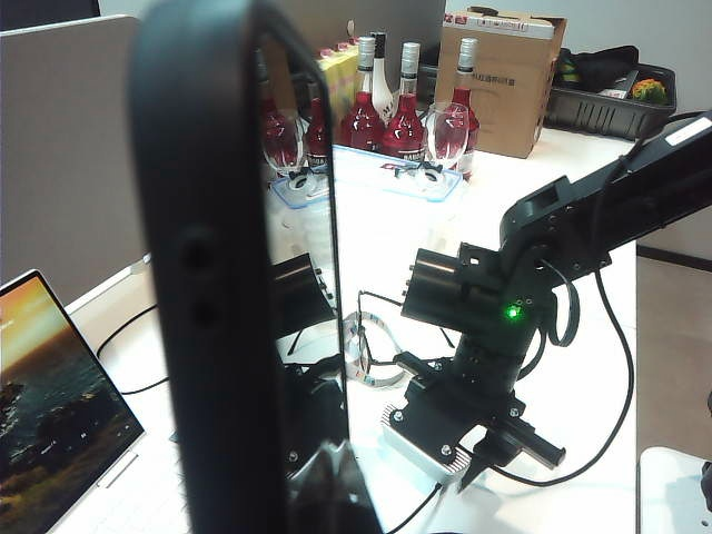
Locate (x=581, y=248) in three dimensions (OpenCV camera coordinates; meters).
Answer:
(0.155, -0.014, 0.365)

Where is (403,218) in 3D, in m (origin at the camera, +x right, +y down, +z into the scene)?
(0.060, -0.079, 0.796)

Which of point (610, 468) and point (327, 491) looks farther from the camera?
point (610, 468)

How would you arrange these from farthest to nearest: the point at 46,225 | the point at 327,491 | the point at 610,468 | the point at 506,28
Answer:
1. the point at 506,28
2. the point at 46,225
3. the point at 610,468
4. the point at 327,491

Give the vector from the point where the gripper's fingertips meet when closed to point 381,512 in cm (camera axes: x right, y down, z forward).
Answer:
(2.4, 19.0, 37.8)

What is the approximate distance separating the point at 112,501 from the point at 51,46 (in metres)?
0.48

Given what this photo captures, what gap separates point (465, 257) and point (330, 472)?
1.110 ft

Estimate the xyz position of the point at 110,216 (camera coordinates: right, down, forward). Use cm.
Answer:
(-34.5, -7.1, 68.8)

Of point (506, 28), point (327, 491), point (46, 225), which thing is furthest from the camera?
point (506, 28)

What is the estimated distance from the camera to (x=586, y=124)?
55.53 inches

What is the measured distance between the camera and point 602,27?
1.74 metres

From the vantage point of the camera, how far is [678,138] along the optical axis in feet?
1.12

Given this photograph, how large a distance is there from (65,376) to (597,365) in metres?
0.60

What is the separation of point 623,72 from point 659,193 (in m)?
1.37

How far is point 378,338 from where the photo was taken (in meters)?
0.67

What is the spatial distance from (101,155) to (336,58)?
1.691 feet

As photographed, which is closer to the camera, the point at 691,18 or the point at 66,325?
the point at 66,325

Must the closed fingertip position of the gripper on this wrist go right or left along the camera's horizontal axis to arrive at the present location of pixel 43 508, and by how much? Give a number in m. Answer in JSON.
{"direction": "left", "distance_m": 0.268}

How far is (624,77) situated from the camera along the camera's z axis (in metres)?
1.49

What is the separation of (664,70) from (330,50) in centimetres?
109.5

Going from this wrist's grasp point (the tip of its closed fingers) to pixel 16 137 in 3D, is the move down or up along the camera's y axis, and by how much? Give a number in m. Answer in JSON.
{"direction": "up", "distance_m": 0.178}

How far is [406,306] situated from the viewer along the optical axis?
421 millimetres

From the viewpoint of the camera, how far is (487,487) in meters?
0.50

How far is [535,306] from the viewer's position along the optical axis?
1.294 ft

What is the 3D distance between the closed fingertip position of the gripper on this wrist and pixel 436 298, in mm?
323

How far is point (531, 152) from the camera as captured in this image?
4.211 ft
